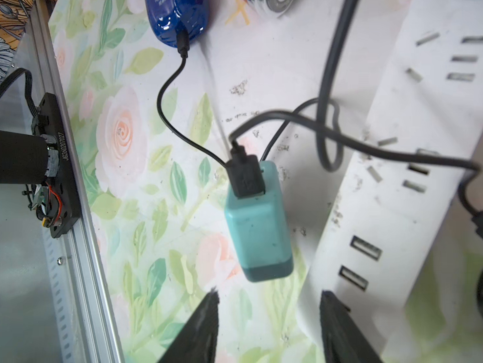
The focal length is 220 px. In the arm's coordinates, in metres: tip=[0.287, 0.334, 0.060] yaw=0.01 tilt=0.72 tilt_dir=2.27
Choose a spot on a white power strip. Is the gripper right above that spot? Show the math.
White power strip: at (461, 36)
Where the gripper would land: (309, 267)
Error right in the picture ~ 0.072 m
Error up in the picture ~ 0.100 m
Picture right, in the arm's axes = (cos(yaw), sin(yaw)) = (cos(0.01), sin(0.01)) = (1.000, 0.010)
Picture up, in the arm's axes = (-sin(yaw), cos(yaw)) = (-0.010, 1.000)
Move = error right * picture right + error up * picture up = 0.072 * (1.000, 0.010) + 0.100 * (-0.010, 1.000) = (0.071, 0.101) m
Target = tip + move = (0.287, 0.334) + (0.071, 0.101) = (0.358, 0.435) m
Distance to move = sqrt(0.071**2 + 0.101**2) = 0.123 m
Lined up (within 0.02 m)? 0.123 >= 0.02, so no
